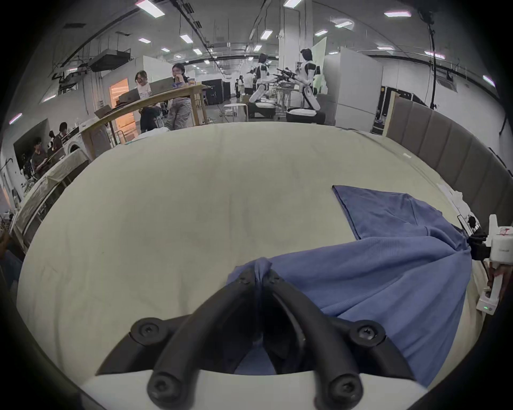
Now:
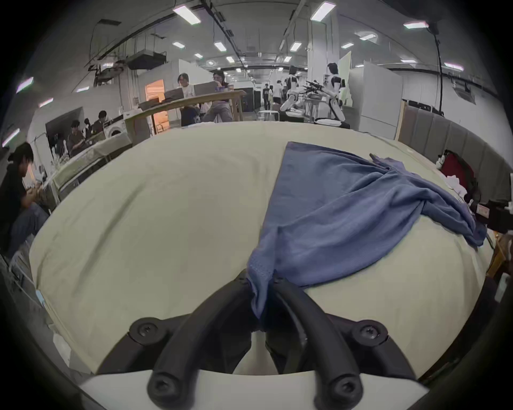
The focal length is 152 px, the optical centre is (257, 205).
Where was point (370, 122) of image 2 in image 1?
[348, 111]
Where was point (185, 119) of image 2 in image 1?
[144, 123]
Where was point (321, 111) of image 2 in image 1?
[293, 100]
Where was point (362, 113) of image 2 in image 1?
[338, 101]
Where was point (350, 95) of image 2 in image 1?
[325, 83]
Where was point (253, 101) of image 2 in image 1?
[222, 93]
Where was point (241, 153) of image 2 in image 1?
[153, 234]
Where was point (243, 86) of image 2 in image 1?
[212, 78]
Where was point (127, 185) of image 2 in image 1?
out of view
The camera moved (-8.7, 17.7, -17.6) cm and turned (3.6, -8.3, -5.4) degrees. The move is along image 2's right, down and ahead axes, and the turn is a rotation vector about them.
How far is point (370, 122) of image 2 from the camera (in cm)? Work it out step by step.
In image 1: (348, 111)
Lens distortion: too large to triangulate
Depth by eye ≈ 222.2 cm
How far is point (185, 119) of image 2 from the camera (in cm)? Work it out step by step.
In image 1: (144, 123)
Lens distortion: too large to triangulate
Depth by eye ≈ 207.7 cm
